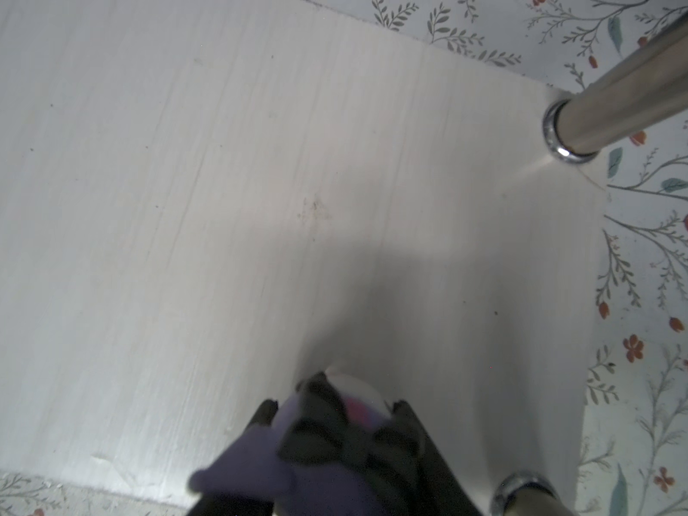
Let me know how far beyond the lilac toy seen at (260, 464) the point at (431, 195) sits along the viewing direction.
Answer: About 0.066 m further away.
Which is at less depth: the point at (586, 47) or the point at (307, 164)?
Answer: It looks like the point at (307, 164) is nearer.
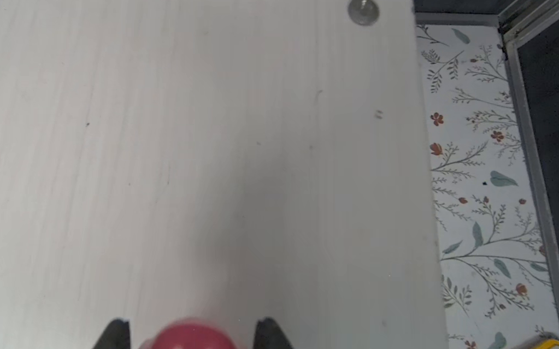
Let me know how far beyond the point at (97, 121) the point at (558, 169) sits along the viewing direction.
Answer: About 0.445 m further away.
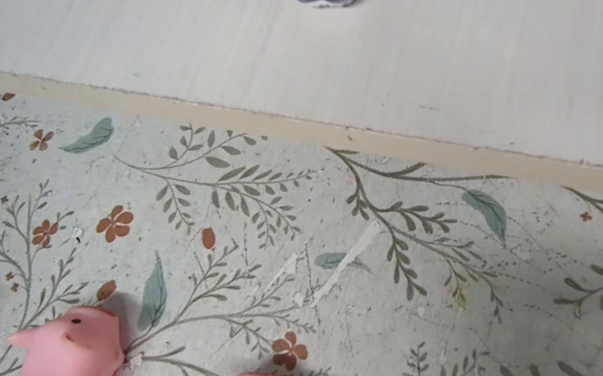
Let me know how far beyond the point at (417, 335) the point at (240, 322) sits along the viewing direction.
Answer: About 0.030 m further away.
